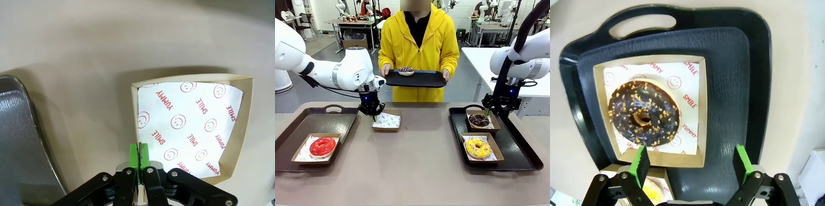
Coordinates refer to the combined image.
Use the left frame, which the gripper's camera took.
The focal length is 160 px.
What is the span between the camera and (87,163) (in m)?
0.17

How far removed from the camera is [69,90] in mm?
145

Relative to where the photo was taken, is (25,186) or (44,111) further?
(25,186)

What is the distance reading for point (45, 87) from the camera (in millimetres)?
141

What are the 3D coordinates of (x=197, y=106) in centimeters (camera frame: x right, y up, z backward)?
(6.4, -0.2, -15.7)

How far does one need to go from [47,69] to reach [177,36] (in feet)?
0.44

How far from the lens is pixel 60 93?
0.476ft

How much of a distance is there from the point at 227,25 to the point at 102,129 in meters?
0.18

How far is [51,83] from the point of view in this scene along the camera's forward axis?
5.55 inches

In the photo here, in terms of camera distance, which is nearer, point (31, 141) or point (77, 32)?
point (77, 32)

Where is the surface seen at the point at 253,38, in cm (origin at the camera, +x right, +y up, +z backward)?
(14.8, 8.6, -14.5)

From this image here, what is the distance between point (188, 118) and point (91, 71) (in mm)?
110

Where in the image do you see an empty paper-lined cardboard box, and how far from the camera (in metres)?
(189,124), 0.163 metres

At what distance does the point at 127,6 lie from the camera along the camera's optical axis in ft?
0.42

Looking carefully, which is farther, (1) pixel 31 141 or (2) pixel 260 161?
(2) pixel 260 161

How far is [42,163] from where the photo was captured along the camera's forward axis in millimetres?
165

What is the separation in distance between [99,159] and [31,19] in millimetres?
177

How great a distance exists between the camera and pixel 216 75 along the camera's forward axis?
135mm
